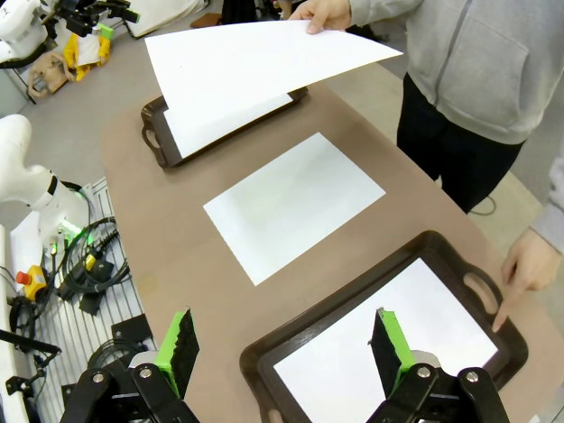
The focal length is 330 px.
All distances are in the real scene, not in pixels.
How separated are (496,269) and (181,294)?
0.567m

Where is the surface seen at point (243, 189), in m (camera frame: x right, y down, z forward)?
(-0.078, -0.044, 0.656)

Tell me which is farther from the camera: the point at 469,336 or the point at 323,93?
the point at 323,93

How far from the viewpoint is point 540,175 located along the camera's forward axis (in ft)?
4.951

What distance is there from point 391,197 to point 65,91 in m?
3.899

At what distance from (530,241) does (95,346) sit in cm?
92.5

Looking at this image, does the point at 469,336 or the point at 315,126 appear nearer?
the point at 469,336

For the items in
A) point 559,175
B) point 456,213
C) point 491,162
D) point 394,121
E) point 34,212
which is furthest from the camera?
point 394,121

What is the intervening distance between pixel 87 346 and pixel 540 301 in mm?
1842

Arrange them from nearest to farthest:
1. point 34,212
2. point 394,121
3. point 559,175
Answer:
1. point 559,175
2. point 34,212
3. point 394,121

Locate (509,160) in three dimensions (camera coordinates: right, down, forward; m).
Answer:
(0.549, -0.129, 0.648)

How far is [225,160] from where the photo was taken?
0.704 meters

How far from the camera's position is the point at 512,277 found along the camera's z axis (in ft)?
1.269

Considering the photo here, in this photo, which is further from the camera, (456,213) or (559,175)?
(456,213)

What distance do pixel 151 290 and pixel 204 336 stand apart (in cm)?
14.6

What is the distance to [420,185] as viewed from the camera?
59.2 centimetres

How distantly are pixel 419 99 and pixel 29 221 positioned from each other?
51.54 inches

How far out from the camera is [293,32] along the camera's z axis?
0.470m

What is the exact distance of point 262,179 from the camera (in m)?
0.661

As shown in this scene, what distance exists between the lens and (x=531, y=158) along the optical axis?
157.5cm

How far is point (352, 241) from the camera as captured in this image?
55.8 centimetres

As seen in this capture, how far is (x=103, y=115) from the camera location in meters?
2.518

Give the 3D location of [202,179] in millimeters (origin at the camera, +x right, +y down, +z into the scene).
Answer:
(-171, -69, 690)
